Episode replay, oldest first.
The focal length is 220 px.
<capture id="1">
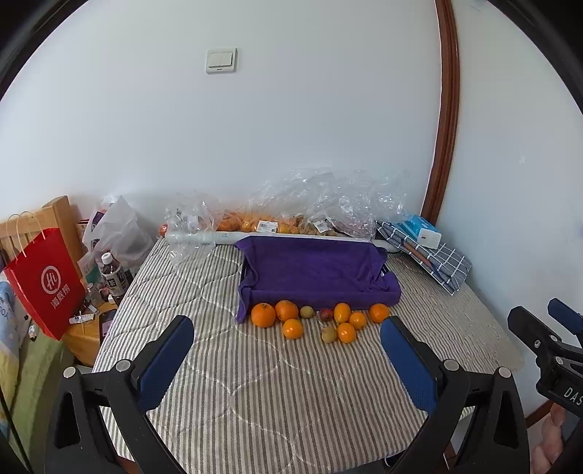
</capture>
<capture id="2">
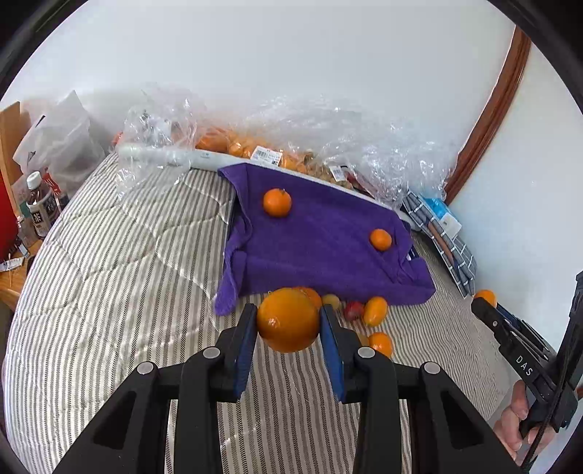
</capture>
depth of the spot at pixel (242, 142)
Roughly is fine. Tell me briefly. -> 41 cm, roughly.
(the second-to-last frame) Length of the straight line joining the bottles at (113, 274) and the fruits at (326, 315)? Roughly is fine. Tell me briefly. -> Around 51 cm.
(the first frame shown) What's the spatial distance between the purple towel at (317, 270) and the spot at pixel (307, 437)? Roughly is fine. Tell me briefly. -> Looks like 36 cm.
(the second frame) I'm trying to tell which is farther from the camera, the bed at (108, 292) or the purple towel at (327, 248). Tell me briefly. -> The purple towel, by depth.
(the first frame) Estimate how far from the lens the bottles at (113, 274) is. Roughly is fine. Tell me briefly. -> Close to 44 cm.
